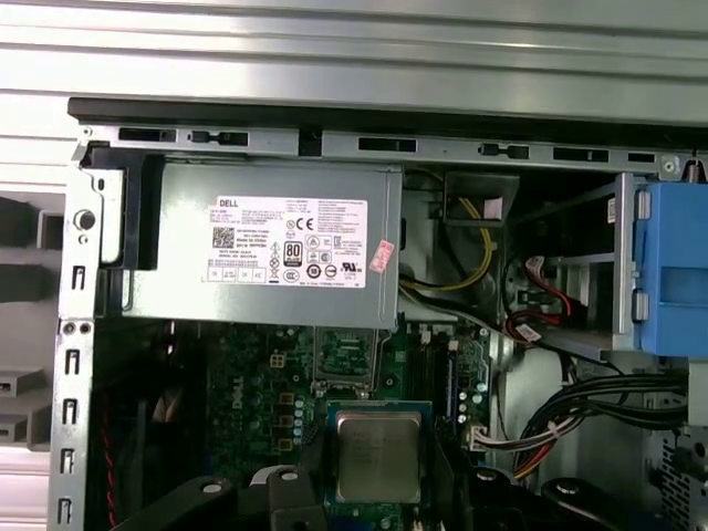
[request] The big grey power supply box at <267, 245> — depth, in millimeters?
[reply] I'd say 212 mm.
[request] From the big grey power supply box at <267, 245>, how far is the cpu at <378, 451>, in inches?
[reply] Straight line: 4.3 in.
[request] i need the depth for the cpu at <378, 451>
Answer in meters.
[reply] Looks like 0.151 m.
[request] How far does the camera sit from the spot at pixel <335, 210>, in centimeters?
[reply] 21.3 cm from the camera.
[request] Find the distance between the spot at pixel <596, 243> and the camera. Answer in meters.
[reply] It's 0.242 m away.
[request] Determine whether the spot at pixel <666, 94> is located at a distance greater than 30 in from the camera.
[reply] no
